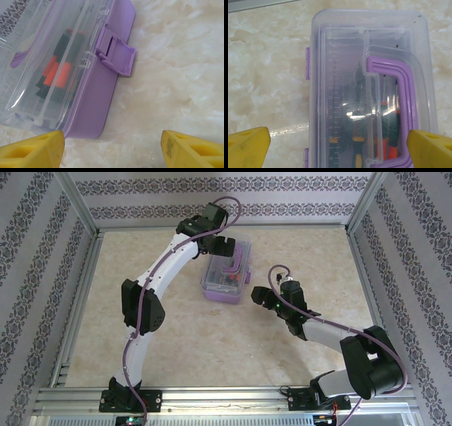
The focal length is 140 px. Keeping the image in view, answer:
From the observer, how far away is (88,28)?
0.18 m

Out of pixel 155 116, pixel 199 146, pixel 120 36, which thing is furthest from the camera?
pixel 120 36

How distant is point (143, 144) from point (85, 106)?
8.4 centimetres

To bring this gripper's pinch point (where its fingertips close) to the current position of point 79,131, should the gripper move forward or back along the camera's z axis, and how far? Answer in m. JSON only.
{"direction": "forward", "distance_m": 0.070}

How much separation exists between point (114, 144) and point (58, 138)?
119 mm

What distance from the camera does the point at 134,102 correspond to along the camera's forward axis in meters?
0.20

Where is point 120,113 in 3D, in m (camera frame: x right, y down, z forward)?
(0.012, 0.041, 0.200)

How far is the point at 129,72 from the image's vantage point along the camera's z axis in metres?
0.21

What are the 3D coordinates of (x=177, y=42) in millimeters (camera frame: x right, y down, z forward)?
(92, -61, 194)

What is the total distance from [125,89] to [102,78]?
4.2 cm

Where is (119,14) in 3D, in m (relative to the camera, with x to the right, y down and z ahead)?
(0.011, -0.111, 0.213)

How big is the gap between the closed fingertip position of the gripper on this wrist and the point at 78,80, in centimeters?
8.7

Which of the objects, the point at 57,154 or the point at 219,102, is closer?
the point at 57,154

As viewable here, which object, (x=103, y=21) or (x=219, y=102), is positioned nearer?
(x=219, y=102)

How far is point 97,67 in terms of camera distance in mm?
181

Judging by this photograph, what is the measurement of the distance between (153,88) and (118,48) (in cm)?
7.7

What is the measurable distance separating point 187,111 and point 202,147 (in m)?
0.09

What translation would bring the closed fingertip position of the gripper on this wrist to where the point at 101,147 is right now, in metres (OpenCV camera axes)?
(-0.015, 0.053, 0.102)

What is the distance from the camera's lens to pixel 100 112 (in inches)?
7.67

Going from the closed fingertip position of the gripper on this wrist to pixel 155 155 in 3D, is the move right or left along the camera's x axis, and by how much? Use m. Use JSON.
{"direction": "right", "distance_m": 0.048}

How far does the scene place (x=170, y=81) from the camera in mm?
178

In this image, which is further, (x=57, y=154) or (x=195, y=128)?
(x=195, y=128)

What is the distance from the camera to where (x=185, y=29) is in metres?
0.19

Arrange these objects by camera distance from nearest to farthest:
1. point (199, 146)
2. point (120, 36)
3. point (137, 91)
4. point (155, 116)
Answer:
point (199, 146) → point (155, 116) → point (137, 91) → point (120, 36)

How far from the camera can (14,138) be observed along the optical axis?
1.109 feet

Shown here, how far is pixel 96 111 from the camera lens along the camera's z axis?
0.611ft
